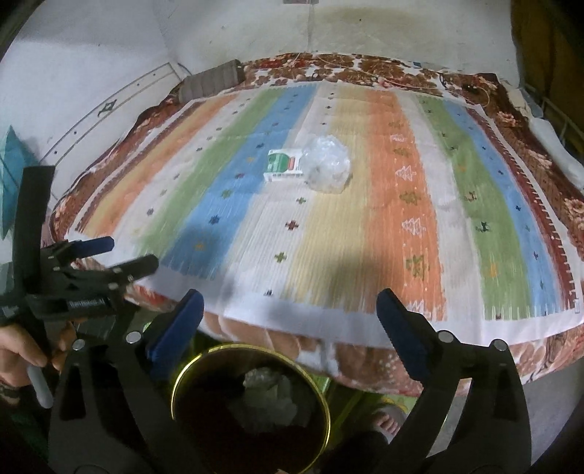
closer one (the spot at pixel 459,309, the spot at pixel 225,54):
The spot at pixel 459,309
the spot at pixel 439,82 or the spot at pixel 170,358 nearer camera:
The spot at pixel 170,358
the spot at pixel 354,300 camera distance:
261 mm
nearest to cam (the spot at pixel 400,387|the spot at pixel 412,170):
The spot at pixel 400,387
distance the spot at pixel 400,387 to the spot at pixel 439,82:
1091 mm
